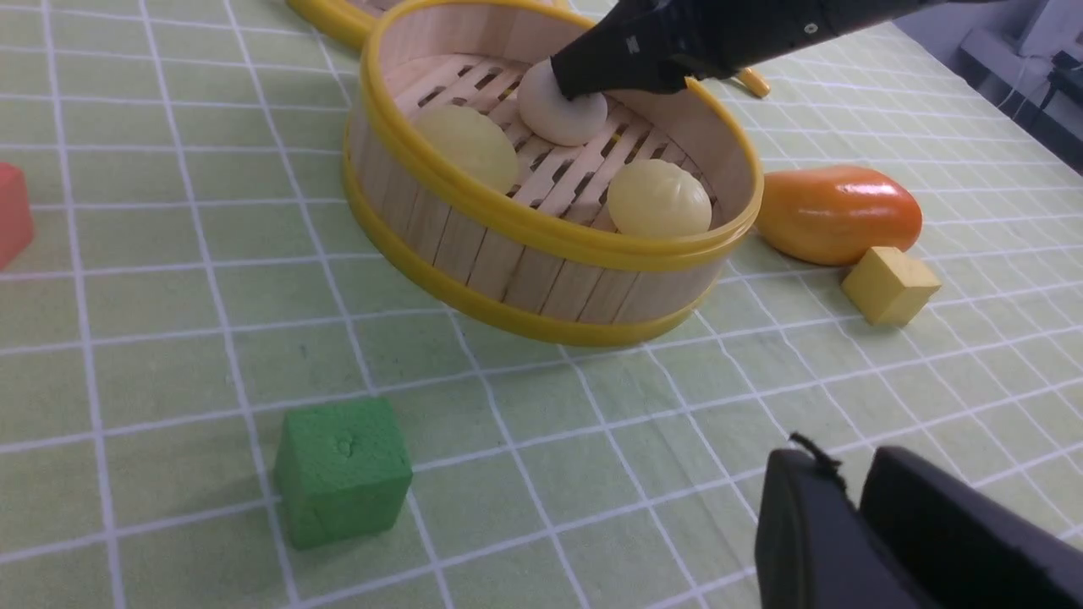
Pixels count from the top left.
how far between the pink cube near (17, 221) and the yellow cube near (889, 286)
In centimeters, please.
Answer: I get 43.2 cm.
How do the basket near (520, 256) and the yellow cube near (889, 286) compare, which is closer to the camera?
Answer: It's the basket.
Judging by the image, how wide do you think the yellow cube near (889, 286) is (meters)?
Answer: Looks like 0.047 m.
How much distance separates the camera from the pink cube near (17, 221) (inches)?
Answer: About 11.4 in.
